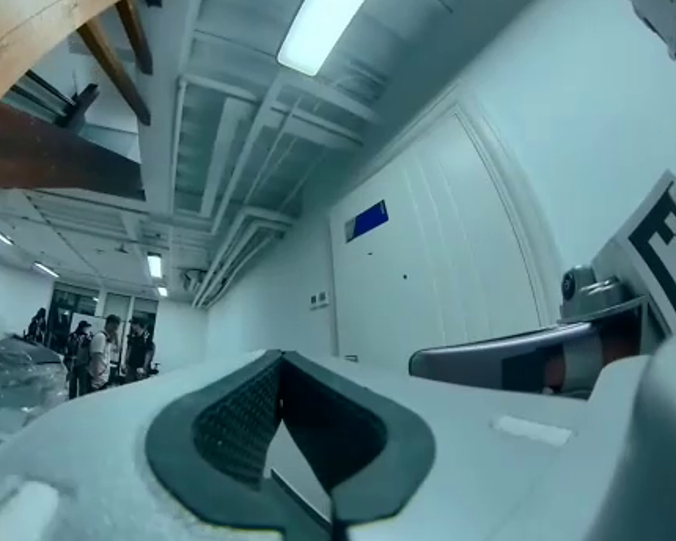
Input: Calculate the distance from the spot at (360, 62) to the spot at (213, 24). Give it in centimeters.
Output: 78.2 cm
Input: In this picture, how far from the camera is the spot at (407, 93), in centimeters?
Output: 104.2 cm
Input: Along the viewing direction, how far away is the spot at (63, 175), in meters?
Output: 0.359 m
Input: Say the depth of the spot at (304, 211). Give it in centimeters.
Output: 187.5 cm
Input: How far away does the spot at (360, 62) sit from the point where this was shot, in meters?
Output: 1.002 m
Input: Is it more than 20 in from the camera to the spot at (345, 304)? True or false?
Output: true
